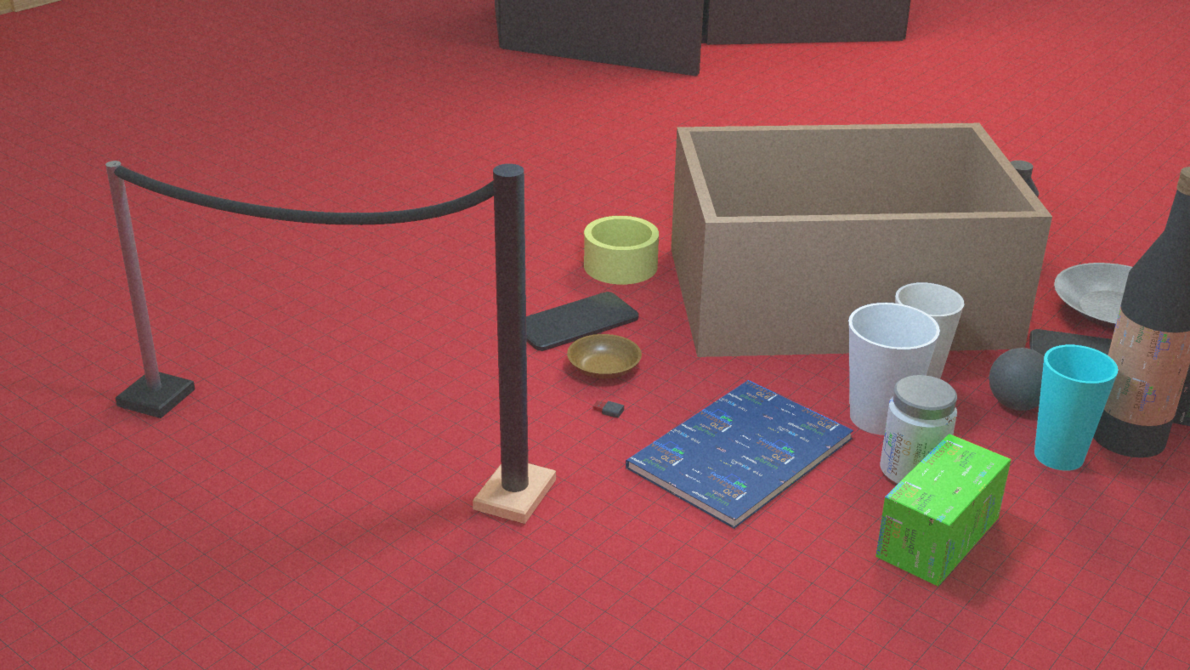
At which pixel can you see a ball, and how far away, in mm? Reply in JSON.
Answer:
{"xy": [1017, 378], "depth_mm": 1437}

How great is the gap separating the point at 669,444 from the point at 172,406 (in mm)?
527

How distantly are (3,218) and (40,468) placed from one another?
591mm

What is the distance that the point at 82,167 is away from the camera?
1.966 metres

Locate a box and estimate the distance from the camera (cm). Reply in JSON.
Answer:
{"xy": [942, 508], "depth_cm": 121.7}

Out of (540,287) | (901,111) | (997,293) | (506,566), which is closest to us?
(506,566)

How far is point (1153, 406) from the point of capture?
4.506ft

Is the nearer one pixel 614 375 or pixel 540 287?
pixel 614 375

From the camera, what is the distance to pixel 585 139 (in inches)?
81.85

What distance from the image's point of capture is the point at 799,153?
1705mm

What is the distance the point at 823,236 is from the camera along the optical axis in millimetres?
1488

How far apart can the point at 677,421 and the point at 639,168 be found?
0.634 meters

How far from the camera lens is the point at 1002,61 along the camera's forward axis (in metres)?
2.390

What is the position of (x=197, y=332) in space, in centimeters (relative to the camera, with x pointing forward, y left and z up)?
(158.8, 45.9, 0.2)

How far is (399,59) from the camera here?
235.9 cm

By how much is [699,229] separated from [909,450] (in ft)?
1.156

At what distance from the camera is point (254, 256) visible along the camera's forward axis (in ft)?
5.734

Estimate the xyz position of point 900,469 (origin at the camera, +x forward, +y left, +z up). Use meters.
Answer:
(1.346, -0.299, -0.132)

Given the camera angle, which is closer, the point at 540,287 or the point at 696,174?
the point at 696,174
